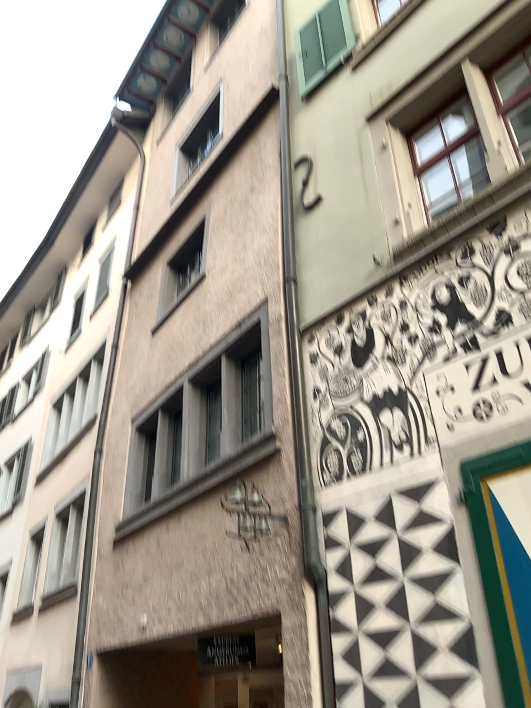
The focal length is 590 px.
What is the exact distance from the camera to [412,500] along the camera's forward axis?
3.73m

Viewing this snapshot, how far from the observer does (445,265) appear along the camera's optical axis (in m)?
4.10

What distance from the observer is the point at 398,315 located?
4.28 metres

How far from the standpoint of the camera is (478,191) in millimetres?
4148

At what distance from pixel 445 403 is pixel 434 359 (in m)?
0.32

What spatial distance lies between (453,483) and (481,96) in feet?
9.76

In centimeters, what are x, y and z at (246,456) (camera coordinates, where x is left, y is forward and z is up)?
(16, 453, -80)

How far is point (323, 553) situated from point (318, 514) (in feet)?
0.90

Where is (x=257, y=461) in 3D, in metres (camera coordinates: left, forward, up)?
(0.07, 4.55, -0.84)

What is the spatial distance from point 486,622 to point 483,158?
3168mm

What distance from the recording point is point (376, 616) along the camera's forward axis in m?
3.66

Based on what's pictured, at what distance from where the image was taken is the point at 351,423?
4301mm

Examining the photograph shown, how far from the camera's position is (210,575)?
5.00 m

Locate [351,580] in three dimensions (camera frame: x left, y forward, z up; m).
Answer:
(-0.55, 3.88, -1.50)

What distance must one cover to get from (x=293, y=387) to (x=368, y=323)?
2.77 ft

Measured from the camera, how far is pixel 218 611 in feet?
16.0

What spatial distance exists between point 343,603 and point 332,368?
1.70m

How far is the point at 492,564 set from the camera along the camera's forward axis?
320cm
